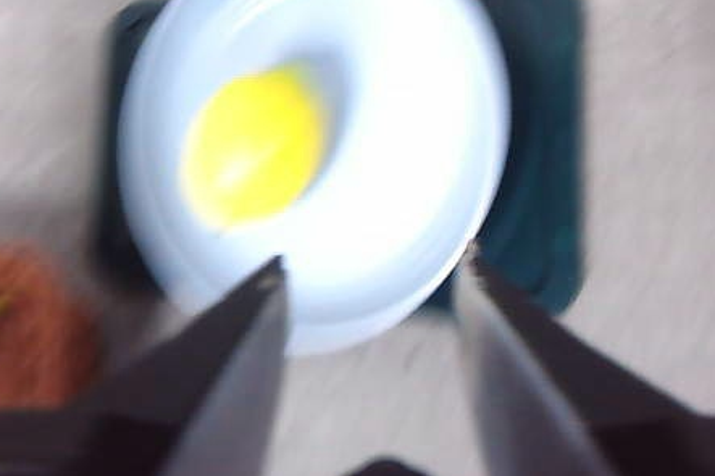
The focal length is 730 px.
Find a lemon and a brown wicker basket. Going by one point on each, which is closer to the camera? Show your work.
Lemon: at (255, 139), depth ≈ 30.5 cm
Brown wicker basket: at (47, 344), depth ≈ 33.8 cm
Compare the depths: 30.5 < 33.8
Answer: lemon
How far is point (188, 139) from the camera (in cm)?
37.2
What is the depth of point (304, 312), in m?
0.330
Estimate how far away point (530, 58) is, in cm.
31.1
